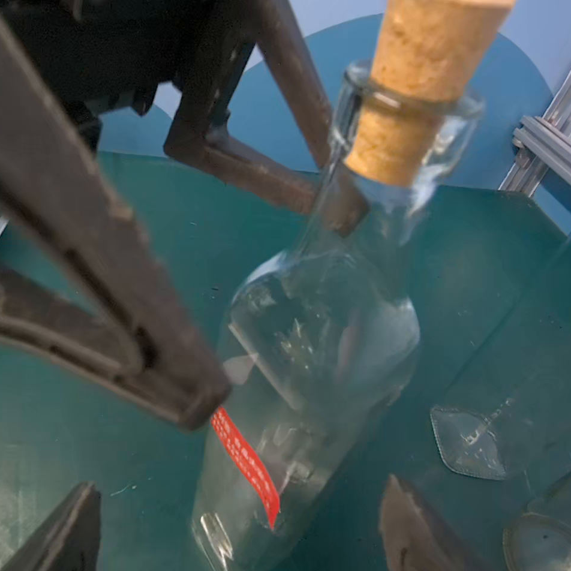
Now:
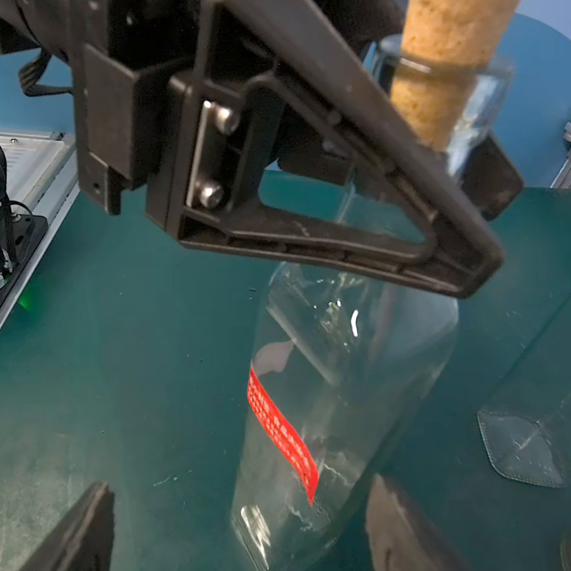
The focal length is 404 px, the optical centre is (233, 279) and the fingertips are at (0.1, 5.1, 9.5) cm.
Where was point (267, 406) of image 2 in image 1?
[228, 428]
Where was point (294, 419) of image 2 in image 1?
[253, 439]
